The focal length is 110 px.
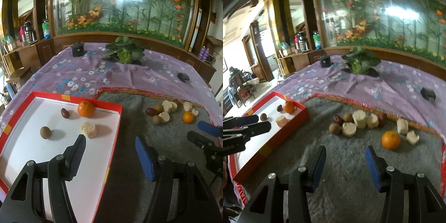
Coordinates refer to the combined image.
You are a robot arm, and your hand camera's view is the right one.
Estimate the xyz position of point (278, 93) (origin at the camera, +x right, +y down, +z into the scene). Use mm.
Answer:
(-217, -73, 363)

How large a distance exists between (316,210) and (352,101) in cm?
24.7

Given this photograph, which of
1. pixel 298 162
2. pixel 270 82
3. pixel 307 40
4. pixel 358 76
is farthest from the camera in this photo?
pixel 270 82

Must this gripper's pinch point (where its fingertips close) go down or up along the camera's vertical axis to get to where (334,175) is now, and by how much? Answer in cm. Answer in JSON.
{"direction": "down", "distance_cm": 5.2}

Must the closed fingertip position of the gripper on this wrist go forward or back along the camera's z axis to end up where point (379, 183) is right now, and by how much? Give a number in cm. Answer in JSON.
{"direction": "back", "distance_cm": 6.5}

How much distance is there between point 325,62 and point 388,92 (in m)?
0.386

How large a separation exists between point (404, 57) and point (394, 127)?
1.113 m

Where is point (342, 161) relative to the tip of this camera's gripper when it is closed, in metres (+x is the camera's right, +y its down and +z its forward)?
(-0.001, 0.035, 0.039)

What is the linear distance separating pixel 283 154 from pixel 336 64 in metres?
0.518

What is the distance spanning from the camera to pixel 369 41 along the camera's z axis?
103.7cm

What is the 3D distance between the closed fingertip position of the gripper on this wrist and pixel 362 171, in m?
0.058

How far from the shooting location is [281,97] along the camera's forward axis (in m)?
0.358

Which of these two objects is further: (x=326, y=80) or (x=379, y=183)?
(x=326, y=80)

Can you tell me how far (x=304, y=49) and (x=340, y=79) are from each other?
5.282 ft

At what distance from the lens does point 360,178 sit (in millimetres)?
136

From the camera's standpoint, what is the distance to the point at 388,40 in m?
0.906

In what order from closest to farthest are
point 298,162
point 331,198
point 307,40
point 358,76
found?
point 331,198, point 298,162, point 358,76, point 307,40

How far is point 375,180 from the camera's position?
0.215 feet

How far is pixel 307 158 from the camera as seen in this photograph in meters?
0.175

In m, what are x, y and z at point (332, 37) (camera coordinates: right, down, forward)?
(-0.047, -1.046, 1.227)

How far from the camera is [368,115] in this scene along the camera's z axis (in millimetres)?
224

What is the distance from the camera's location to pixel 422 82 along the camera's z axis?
325 mm

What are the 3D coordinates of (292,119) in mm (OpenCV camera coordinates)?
(-90, 15, 215)

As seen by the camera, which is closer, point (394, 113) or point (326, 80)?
point (394, 113)

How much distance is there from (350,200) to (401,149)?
12.4 cm

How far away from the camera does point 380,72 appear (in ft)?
1.332

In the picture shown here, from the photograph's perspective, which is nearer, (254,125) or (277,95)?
(254,125)
